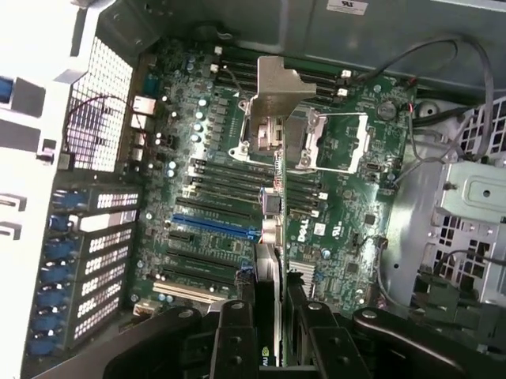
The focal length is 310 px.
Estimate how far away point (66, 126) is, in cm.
23.2
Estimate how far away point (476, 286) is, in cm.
28.4
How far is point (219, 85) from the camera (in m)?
0.360
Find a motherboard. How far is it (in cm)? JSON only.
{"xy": [206, 169], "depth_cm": 36.1}
